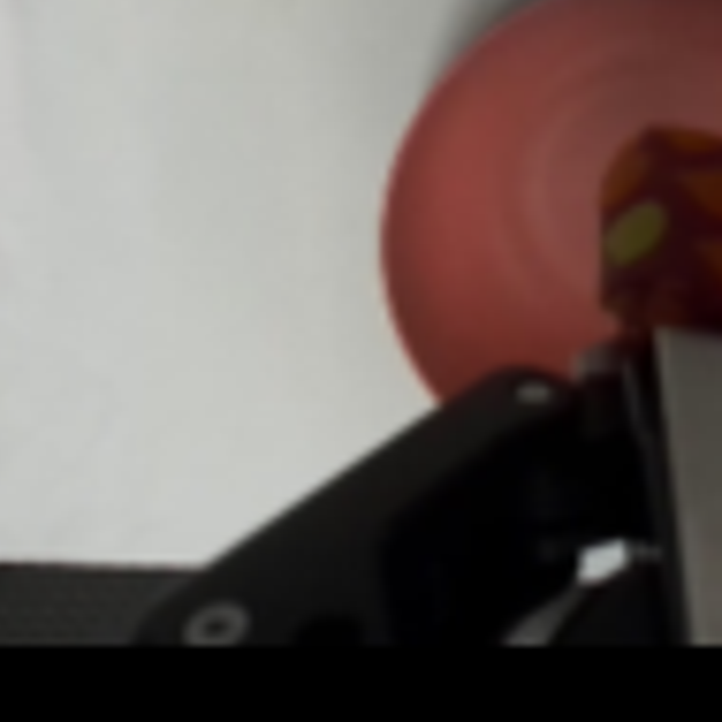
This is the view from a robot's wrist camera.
1. how far away is the bowl near (482, 209) from the camera in this shot
0.322 meters
2. distance from the spot at pixel (133, 186) to the ball near (710, 239)?
0.270 meters
3. If you measured straight from the spot at pixel (315, 224) to the bowl near (482, 209) with a ruler, what would you get?
0.065 meters
4. I want to know how far the spot at pixel (589, 186) is from the spot at pixel (307, 566).
0.257 meters
